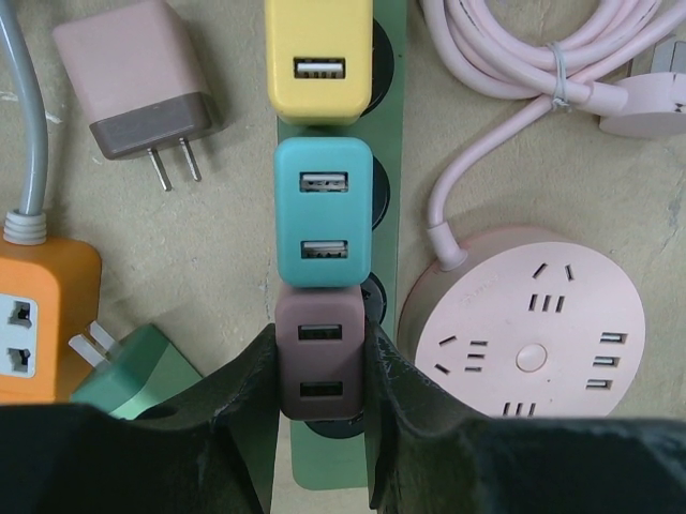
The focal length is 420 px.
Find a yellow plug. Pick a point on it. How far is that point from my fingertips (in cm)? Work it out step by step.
Where the fingertips would meet: at (325, 330), depth ≈ 14.8 cm
Yellow plug: at (319, 54), depth ≈ 9.7 cm
Forward = object depth - fingertip depth = 9.7 - 14.8 = -5.1 cm
Right of the fingertips ≈ 0.1 cm
Down from the fingertips ≈ -7.3 cm
Total distance = √(forward² + right² + down²) = √((-5.1)² + 0.1² + (-7.3)²) = 8.9 cm
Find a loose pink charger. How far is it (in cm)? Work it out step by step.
Pixel: (139, 75)
Edges: (87, 119), (202, 74)
Apparent span = √((202 - 87)² + (119 - 74)²) = 123 px
True span ≈ 4.2 cm
Depth = focal length × true span / apparent span = 420 × 4.2 / 123 = 14.3 cm
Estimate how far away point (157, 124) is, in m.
0.143
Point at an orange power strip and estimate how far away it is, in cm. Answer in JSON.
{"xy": [43, 311], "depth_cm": 15.4}
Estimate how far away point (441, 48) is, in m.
0.154
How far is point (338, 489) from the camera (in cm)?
5.6
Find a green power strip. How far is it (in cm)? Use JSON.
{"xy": [388, 220], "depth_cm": 16.0}
